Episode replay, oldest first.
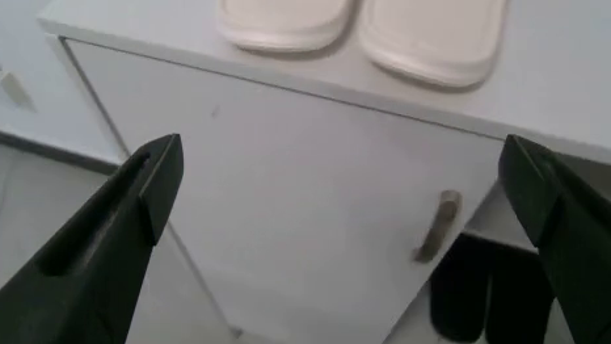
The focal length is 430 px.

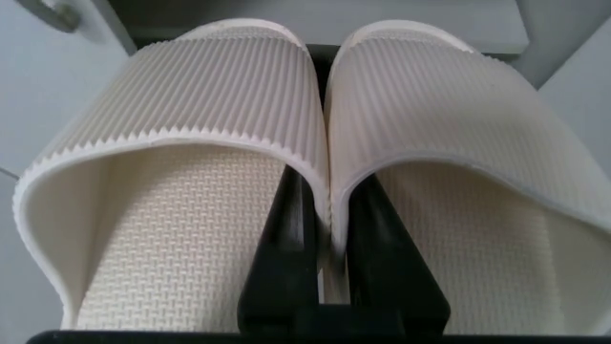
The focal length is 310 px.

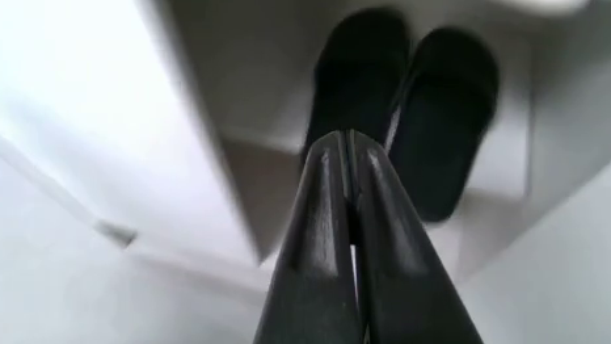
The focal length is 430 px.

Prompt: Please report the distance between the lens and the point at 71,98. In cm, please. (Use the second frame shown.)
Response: About 26.4 cm.

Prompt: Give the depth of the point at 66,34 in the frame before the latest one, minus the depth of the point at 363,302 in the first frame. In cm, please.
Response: -33.1 cm.

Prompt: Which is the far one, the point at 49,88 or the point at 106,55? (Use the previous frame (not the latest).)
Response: The point at 49,88.

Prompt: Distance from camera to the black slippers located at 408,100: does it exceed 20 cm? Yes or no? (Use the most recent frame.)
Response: Yes.

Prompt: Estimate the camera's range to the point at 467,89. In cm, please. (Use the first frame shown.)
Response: About 24.0 cm.

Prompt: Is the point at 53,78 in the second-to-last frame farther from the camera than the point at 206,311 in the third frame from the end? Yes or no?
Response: No.

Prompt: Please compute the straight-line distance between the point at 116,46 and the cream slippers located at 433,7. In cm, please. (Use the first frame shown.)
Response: About 19.5 cm.

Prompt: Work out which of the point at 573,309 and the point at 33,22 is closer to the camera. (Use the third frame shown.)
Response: The point at 33,22.

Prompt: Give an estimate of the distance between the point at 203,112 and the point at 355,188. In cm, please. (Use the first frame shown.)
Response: About 12.4 cm.

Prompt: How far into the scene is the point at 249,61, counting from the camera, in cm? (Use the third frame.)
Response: About 50.4 cm.

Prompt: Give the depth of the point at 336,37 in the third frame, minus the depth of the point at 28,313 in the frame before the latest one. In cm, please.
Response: -29.4 cm.

